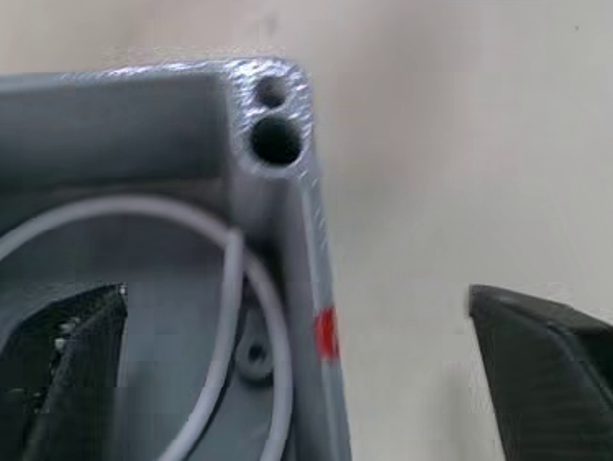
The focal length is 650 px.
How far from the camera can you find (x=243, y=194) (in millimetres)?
97

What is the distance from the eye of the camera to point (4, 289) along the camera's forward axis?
112mm

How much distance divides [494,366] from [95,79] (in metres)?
0.07

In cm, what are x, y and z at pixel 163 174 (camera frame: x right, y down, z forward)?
(-2.6, -1.0, 11.7)

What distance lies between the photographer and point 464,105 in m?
0.14

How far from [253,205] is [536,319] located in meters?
0.04

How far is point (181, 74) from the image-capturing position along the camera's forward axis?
0.09 m

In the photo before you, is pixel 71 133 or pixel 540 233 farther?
pixel 540 233

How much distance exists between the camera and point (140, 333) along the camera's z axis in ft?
0.37

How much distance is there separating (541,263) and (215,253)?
0.07 meters

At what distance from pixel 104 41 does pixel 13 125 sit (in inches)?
2.17

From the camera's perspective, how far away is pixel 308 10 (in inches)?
5.80

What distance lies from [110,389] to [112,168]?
0.04m

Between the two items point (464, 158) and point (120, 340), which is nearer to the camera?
point (120, 340)

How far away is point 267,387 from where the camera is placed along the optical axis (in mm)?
110

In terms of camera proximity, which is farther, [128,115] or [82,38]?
[82,38]

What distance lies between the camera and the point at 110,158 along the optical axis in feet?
0.35

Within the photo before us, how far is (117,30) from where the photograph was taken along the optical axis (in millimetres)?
142

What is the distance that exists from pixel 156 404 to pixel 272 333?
24 millimetres

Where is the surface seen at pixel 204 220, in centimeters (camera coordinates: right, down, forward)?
(-1.9, -0.2, 11.6)

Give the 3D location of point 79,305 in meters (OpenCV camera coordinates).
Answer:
(-0.033, 0.011, 0.090)
